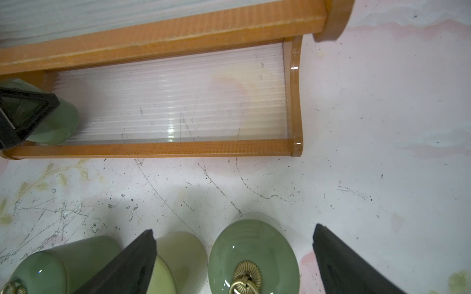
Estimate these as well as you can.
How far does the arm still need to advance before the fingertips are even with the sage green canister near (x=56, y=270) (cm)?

3.1cm from the fingertips.

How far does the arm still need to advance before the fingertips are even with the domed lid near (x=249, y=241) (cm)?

3.3cm from the fingertips.

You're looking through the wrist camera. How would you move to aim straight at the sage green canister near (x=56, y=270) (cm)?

Approximately 17.9cm left and 9.3cm down.

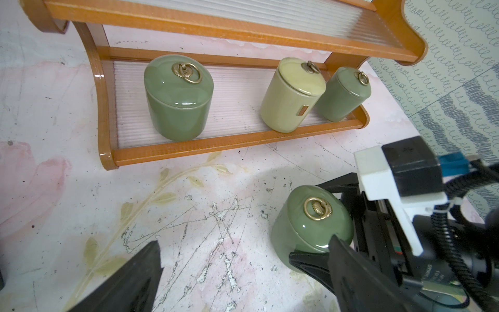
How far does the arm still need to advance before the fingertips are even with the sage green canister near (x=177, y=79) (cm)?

13.3cm from the fingertips.

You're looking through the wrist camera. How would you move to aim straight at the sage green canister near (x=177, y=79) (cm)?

Approximately 7.2cm left and 6.8cm up.

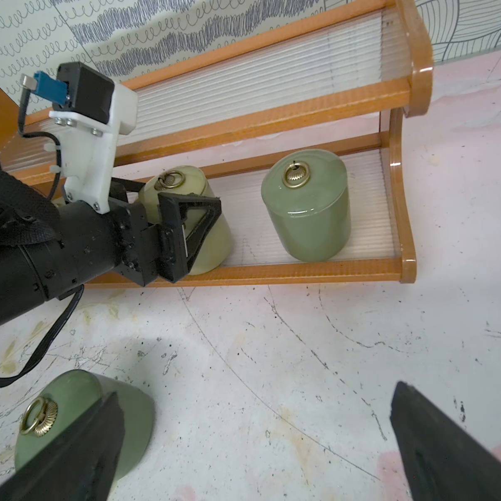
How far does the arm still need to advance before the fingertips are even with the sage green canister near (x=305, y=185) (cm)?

16.1cm from the fingertips.

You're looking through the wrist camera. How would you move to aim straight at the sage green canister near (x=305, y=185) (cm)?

Approximately 3.9cm right and 2.7cm up.

